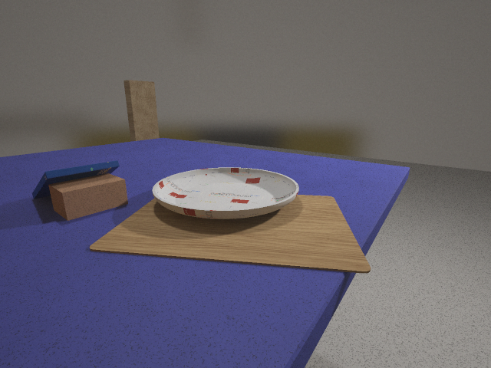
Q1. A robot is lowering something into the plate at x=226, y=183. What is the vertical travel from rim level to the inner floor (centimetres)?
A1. 2.1 cm.

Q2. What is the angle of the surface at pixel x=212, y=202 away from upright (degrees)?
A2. 90°.

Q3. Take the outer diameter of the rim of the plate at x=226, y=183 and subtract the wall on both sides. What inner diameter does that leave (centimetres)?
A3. 20.4 cm.

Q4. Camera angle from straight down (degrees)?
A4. 73°.

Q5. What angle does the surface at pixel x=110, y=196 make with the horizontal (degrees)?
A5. 90°.

